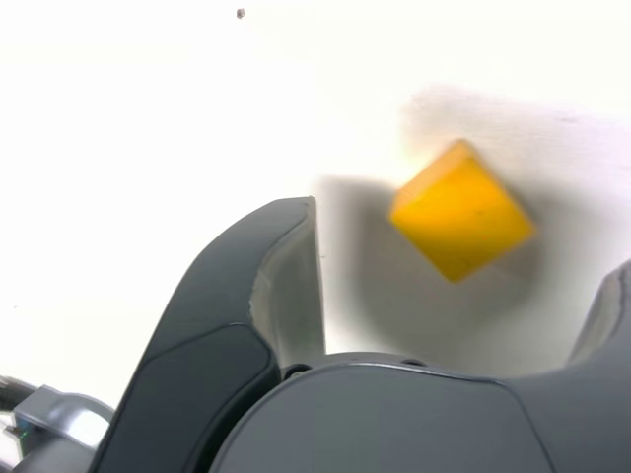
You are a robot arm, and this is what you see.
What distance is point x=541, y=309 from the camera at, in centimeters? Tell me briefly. Along the camera's viewing axis, point x=541, y=309 is 19.9 cm out.
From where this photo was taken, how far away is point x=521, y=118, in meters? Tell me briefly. Relative to the camera, point x=521, y=118 sits at a depth of 0.169 m.
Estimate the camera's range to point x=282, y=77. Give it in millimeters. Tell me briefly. The distance from the camera to point x=282, y=77 is 189 mm.
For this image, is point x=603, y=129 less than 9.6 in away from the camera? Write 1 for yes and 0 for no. 1
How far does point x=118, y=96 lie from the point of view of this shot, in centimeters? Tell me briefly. In camera coordinates, point x=118, y=96 has a depth of 21.7 cm.
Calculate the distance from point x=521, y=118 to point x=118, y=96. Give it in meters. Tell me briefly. As the crow flies, point x=521, y=118 to point x=118, y=96 is 0.210 m.
